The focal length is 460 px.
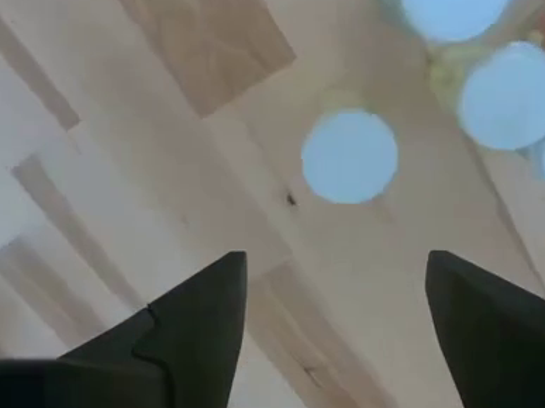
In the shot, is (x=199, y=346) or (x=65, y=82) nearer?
(x=199, y=346)

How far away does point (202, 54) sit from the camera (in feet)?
0.58

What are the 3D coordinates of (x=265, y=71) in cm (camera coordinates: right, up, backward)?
(-0.3, 5.2, -17.8)

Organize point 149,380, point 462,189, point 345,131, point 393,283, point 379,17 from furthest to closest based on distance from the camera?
point 393,283 > point 462,189 > point 379,17 > point 345,131 > point 149,380

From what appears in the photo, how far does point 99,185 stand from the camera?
8.08 inches

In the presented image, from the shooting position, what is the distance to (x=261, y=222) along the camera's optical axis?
0.20 metres

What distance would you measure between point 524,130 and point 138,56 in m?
0.14

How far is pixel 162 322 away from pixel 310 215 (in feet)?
0.44

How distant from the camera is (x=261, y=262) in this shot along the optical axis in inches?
8.34

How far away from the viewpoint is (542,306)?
2.94 inches

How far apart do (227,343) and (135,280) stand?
146 millimetres

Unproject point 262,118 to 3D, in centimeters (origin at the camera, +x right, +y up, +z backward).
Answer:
(-0.4, 3.5, -18.6)

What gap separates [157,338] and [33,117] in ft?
0.54

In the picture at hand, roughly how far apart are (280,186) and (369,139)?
78 mm

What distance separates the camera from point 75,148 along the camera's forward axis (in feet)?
0.66

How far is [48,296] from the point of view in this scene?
0.23 m

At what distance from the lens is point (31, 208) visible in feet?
0.70

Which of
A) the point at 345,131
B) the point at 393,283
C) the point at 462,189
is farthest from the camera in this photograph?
the point at 393,283

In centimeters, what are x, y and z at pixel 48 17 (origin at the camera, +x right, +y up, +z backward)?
(-8.7, 7.3, -17.9)

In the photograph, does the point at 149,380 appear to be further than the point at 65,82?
No

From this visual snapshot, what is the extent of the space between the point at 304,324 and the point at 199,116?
0.361ft

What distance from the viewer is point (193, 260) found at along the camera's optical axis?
8.48 inches

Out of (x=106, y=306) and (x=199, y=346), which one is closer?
(x=199, y=346)
